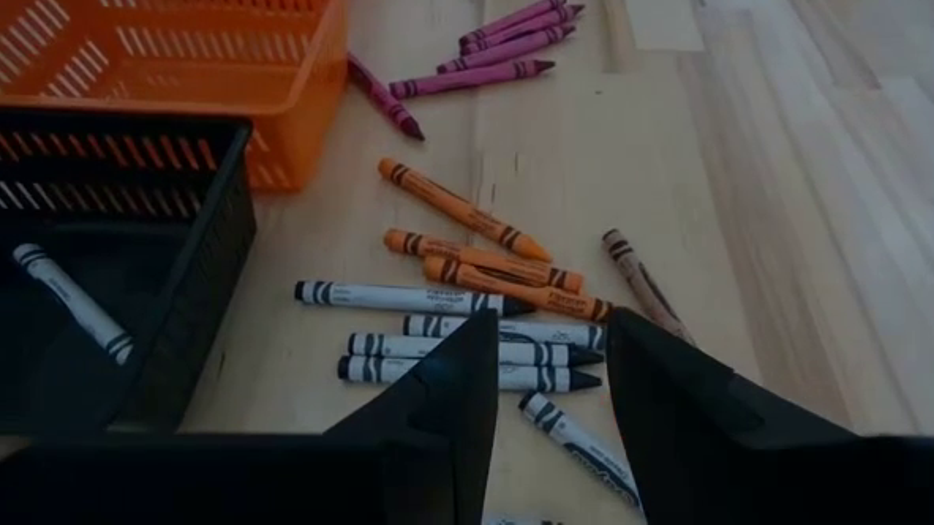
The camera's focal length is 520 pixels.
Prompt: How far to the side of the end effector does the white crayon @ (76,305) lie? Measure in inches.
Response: left 7

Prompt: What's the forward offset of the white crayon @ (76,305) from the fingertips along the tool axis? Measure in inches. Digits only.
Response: 3

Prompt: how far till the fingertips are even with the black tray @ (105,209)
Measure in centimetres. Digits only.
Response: 11

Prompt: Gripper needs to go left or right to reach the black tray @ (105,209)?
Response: left

